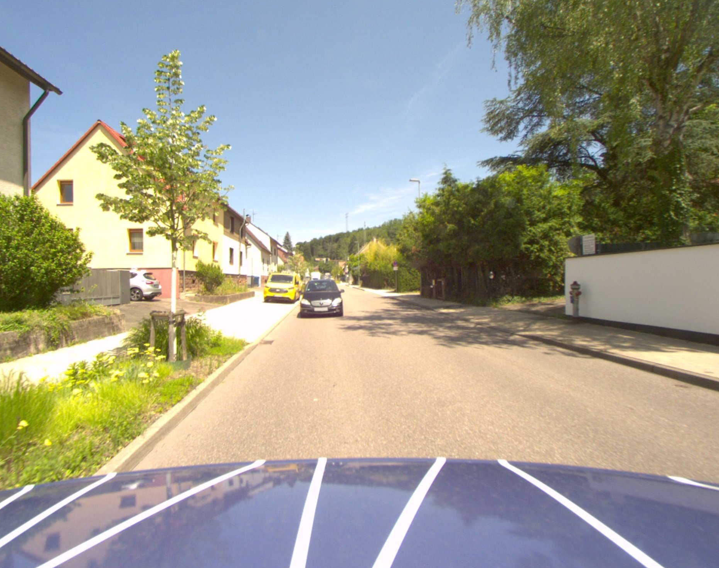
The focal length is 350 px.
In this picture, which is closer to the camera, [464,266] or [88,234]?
[464,266]

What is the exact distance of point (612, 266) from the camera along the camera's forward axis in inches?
357

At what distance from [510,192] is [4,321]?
1681 centimetres

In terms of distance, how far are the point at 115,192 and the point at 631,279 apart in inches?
424

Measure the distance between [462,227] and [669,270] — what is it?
348 inches

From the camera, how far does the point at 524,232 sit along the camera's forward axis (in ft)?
49.9

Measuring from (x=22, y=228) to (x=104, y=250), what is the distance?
46.2ft

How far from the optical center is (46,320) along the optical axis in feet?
22.0

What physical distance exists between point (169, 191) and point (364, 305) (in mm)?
16199

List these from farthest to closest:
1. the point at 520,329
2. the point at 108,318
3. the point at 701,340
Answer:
the point at 520,329, the point at 108,318, the point at 701,340

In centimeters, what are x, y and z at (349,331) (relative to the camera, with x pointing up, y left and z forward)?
(-149, 38, 1100)

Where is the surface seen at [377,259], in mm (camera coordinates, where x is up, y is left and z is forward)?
(3312, -2128, 49057)

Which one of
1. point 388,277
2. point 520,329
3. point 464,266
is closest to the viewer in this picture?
point 520,329

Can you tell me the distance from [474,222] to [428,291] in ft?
31.0

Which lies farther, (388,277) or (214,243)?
(388,277)

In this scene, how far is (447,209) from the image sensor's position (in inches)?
610

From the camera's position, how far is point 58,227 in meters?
7.75

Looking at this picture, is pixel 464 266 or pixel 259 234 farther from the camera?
pixel 259 234

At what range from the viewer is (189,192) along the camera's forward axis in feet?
18.0

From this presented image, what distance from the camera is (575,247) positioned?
35.9 feet

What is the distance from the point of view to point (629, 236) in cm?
1529

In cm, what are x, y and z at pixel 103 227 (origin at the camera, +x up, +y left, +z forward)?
(326, 1475, 1866)

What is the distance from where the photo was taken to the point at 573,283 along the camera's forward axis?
34.0 feet
